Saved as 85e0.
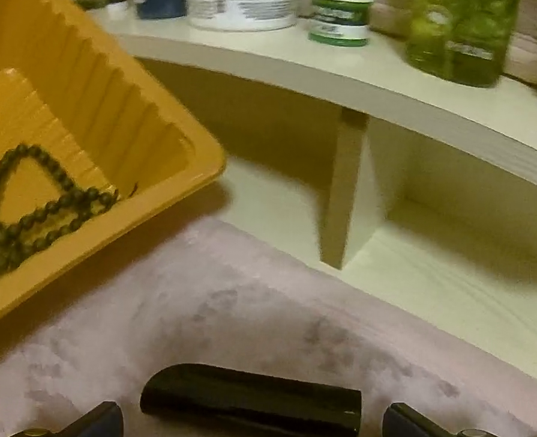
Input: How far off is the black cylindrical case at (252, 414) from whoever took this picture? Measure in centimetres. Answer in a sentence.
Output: The image puts the black cylindrical case at (252, 414) at a depth of 14.1 centimetres.
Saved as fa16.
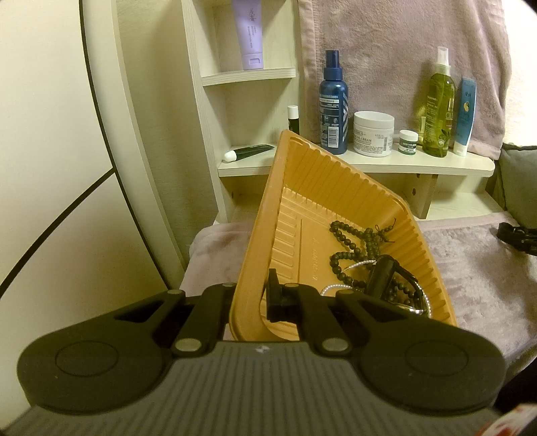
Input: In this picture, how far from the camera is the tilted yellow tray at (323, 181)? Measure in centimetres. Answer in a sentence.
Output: From where the picture was taken, the tilted yellow tray at (323, 181) is about 31.7 centimetres away.
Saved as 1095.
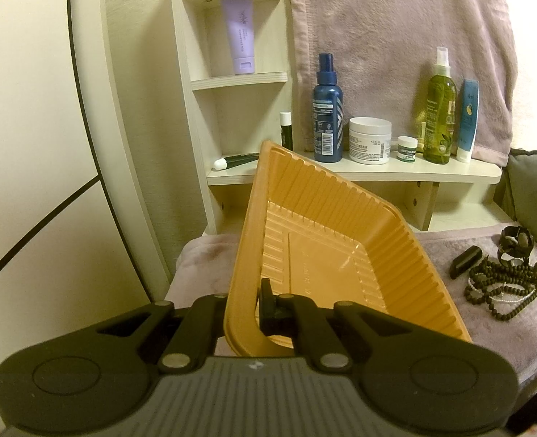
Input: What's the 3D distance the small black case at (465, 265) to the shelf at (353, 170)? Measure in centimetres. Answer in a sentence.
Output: The segment joining the small black case at (465, 265) and the shelf at (353, 170) has a length of 20.3 centimetres.
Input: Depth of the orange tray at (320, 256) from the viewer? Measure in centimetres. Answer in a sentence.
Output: The depth at the orange tray at (320, 256) is 30.7 centimetres.
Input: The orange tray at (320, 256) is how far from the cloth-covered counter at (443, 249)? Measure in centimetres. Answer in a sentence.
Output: A straight line from the cloth-covered counter at (443, 249) to the orange tray at (320, 256) would be 19.8 centimetres long.
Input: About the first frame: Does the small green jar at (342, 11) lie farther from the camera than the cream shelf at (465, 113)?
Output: yes
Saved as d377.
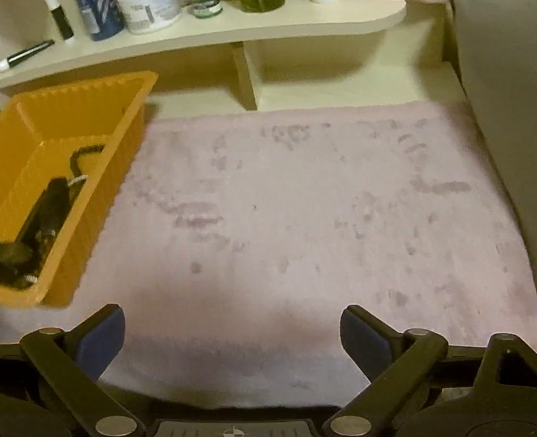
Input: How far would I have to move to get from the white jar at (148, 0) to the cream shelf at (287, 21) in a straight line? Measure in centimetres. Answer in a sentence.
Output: As the crow flies, the white jar at (148, 0) to the cream shelf at (287, 21) is 14.3 centimetres.
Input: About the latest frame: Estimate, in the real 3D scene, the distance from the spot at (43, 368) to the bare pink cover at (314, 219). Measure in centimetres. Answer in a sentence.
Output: The 3D distance between the spot at (43, 368) and the bare pink cover at (314, 219) comes to 26.4 centimetres.
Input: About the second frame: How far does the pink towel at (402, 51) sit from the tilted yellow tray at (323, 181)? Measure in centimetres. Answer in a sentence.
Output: The distance of the tilted yellow tray at (323, 181) from the pink towel at (402, 51) is about 25.5 centimetres.
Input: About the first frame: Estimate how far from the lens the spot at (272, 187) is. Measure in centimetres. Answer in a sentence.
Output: Along the camera's viewing axis, the spot at (272, 187) is 28.6 centimetres out.
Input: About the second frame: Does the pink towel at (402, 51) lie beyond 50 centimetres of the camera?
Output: no
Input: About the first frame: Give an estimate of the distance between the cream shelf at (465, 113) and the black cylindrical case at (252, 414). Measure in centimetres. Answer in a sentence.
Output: Going straight from the cream shelf at (465, 113) to the black cylindrical case at (252, 414) covers 13.1 centimetres.
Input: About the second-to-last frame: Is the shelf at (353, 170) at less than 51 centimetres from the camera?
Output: yes
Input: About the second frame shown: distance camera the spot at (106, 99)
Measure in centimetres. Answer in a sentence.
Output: Looking through the camera, the spot at (106, 99) is about 34.0 centimetres away.
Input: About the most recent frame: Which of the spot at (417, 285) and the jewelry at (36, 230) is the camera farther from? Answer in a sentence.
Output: Seen from the camera, of the spot at (417, 285) and the jewelry at (36, 230) the further one is the jewelry at (36, 230).
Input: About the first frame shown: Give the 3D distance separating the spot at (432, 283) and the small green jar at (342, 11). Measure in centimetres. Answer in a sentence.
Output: The real-world distance between the spot at (432, 283) and the small green jar at (342, 11) is approximately 14.3 centimetres.
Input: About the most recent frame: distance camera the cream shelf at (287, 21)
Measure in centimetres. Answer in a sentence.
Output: The depth at the cream shelf at (287, 21) is 34.7 centimetres.
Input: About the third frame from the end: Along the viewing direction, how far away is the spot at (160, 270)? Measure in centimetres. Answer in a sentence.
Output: The depth of the spot at (160, 270) is 58.0 centimetres.
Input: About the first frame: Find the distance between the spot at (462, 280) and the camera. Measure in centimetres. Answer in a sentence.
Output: The spot at (462, 280) appears at a camera distance of 22.6 centimetres.
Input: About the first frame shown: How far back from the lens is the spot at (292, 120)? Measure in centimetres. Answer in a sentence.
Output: The distance from the camera to the spot at (292, 120) comes out to 30.6 centimetres.
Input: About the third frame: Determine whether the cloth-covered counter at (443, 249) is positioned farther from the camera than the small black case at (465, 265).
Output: yes
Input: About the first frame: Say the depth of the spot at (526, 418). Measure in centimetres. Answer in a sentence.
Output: The spot at (526, 418) is at a depth of 15.3 centimetres.
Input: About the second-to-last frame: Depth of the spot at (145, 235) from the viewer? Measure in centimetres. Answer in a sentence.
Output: The spot at (145, 235) sits 49.4 centimetres from the camera.
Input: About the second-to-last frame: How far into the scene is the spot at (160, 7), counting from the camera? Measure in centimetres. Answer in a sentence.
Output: The camera is separated from the spot at (160, 7) by 30.5 centimetres.
